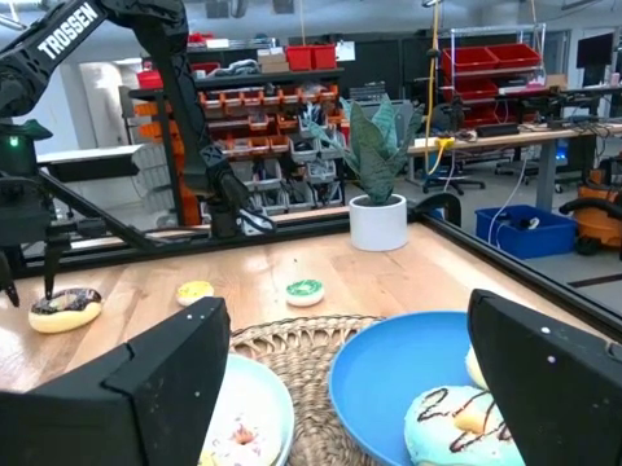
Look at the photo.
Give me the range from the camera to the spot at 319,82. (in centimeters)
217.6 cm, roughly.
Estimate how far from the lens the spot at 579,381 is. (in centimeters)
That's 6.8 cm.
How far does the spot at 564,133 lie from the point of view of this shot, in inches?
96.3 in, roughly.
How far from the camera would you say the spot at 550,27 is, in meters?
It's about 4.339 m away.
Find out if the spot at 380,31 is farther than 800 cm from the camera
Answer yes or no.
no
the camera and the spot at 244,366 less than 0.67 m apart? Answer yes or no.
yes
